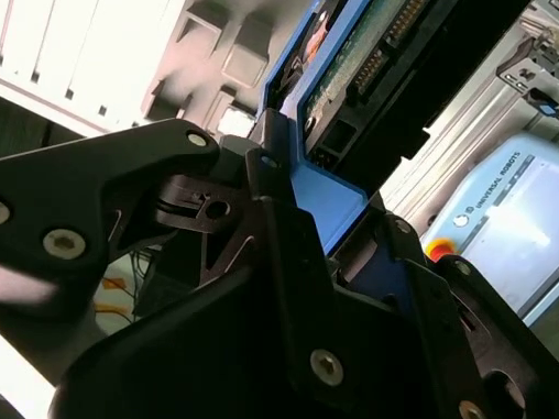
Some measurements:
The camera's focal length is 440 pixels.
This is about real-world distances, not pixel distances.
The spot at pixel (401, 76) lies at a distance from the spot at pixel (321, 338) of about 8 centimeters.
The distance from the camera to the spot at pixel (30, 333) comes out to 7 centimeters.
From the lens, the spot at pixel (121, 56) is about 46 centimeters away.
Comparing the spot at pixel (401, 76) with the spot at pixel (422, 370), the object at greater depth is the spot at pixel (401, 76).
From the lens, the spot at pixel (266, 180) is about 11 centimeters away.
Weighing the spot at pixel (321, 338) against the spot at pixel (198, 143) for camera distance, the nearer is the spot at pixel (321, 338).
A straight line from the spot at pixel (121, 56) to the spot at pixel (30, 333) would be 46 centimeters long.
